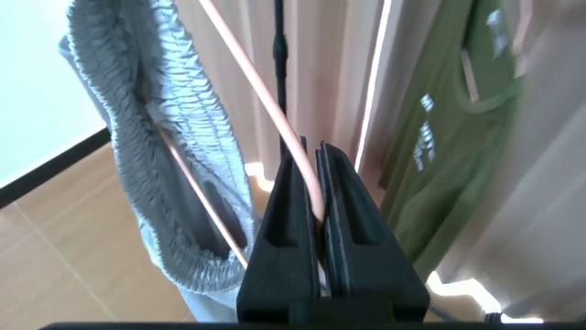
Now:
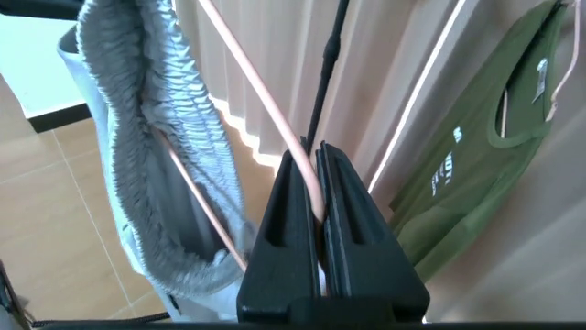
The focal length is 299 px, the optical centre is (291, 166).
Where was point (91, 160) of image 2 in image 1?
[65, 222]
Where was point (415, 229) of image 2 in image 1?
[413, 212]
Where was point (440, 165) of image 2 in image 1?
[418, 137]
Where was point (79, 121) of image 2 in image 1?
[40, 185]
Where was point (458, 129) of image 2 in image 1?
[426, 97]
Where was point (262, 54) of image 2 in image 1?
[211, 68]
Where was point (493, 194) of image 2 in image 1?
[483, 163]
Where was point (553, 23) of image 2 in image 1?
out of view
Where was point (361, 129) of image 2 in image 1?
[330, 117]
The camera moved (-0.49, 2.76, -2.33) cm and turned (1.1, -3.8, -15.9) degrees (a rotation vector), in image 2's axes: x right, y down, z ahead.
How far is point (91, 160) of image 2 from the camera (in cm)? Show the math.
In image 1: (65, 222)
Lens distortion: small
With the camera's turn undone = (65, 222) rotated by (-1.1, 3.8, 15.9) degrees = (87, 166)
Disparity in y = 166 − 160 = 6 px, too small to triangulate
Depth ≈ 135.1 cm
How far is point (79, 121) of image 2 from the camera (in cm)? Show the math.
In image 1: (40, 185)
Lens distortion: small
With the camera's turn undone = (40, 185) rotated by (-1.1, 3.8, 15.9) degrees = (75, 126)
Disparity in y = 126 − 121 = 5 px, too small to triangulate
Depth ≈ 152.2 cm
